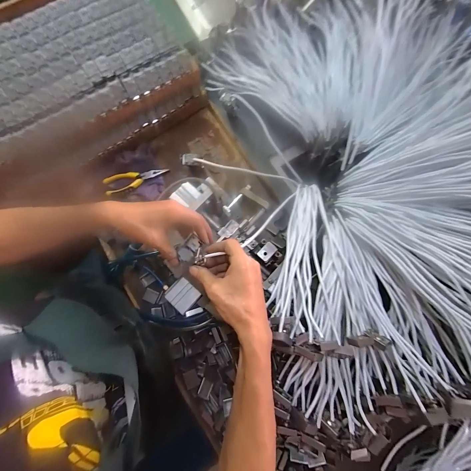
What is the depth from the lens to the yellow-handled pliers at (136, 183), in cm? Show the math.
Edges: (103, 184), (168, 169)
Physical span across the line of sight ≈ 15.4 cm
Apparent span = sqrt((168 - 103)^2 + (184 - 169)^2) = 67 px
Focal length ≈ 230 px
Depth = focal length * physical span / apparent span = 230 * 15.4 / 67 = 52.9 cm
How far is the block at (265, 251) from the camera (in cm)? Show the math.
Edges: (274, 244), (260, 259)
Physical span across the line of sight ≈ 3.7 cm
Apparent span = sqrt((274 - 260)^2 + (259 - 244)^2) = 21 px
Depth = focal length * physical span / apparent span = 230 * 3.7 / 21 = 40.5 cm
